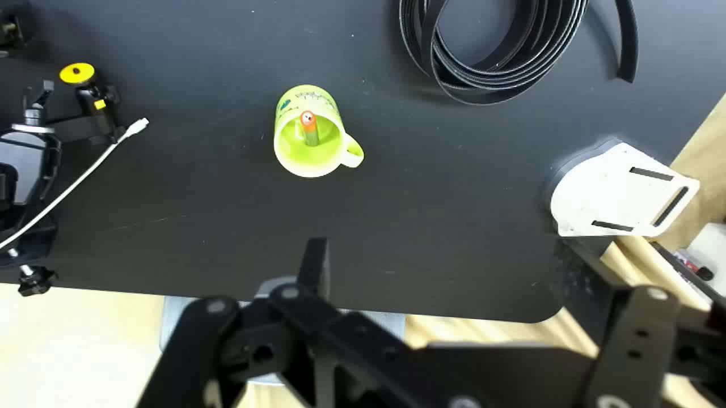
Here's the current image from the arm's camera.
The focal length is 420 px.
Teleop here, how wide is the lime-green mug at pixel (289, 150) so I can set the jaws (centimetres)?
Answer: 9.1 centimetres or so.
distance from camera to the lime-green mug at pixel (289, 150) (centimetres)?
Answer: Its depth is about 54.3 centimetres.
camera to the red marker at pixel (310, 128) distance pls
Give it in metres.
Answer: Its depth is about 0.479 metres.
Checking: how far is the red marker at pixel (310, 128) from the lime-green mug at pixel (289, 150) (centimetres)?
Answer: Estimated: 7.6 centimetres.
